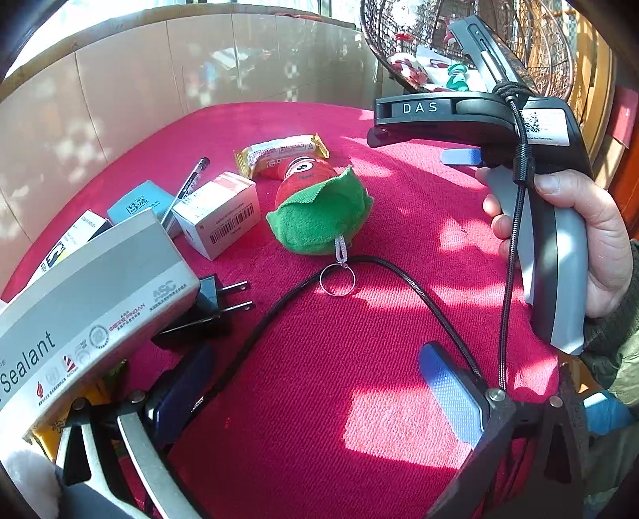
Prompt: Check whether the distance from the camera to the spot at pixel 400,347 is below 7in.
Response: yes

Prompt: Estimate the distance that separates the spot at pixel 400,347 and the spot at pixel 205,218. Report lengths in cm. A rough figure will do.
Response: around 12cm

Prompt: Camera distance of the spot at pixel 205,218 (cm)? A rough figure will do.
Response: around 13cm

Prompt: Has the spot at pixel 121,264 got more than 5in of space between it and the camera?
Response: no

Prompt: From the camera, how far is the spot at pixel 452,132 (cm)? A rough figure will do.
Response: around 10cm

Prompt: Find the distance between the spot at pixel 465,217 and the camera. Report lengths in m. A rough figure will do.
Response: around 0.17m

